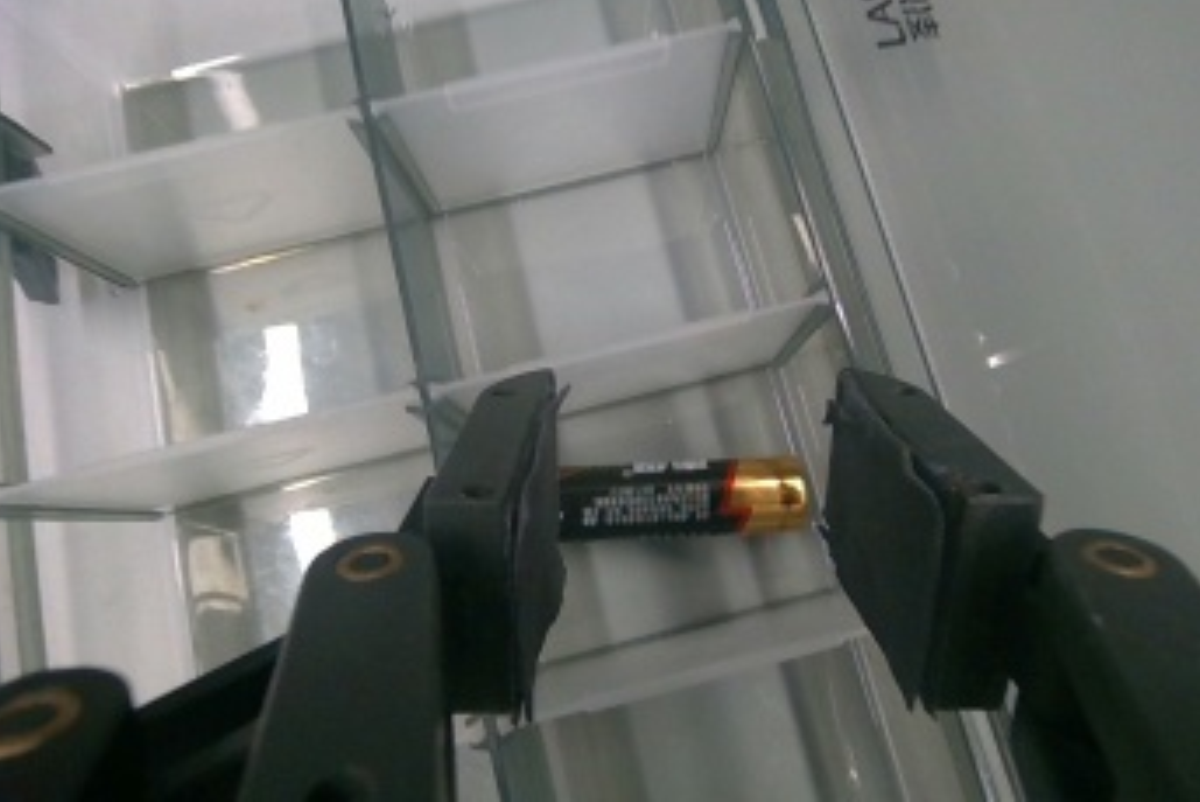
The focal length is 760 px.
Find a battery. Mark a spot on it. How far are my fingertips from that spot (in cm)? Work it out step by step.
Where the fingertips would meet: at (688, 426), depth ≈ 11.2 cm
Battery: at (683, 495), depth ≈ 14.2 cm
Forward = object depth - fingertip depth = 14.2 - 11.2 = 3.0 cm
Right of the fingertips ≈ 0.2 cm
Down from the fingertips ≈ 1.5 cm
Straight-line distance = √(forward² + right² + down²) = √(3.0² + 0.2² + 1.5²) = 3.4 cm
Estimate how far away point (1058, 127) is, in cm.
16.5
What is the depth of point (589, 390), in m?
0.137
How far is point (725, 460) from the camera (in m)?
0.147
